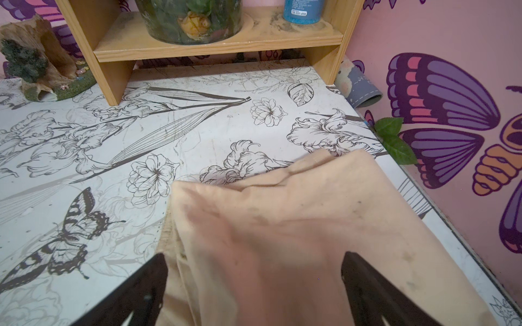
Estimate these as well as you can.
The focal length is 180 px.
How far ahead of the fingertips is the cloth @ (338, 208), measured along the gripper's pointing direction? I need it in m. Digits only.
0.070
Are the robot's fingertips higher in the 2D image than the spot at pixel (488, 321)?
yes
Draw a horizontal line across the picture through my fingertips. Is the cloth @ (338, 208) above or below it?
above
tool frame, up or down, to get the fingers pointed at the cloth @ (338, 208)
down
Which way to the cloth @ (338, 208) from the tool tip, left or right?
right
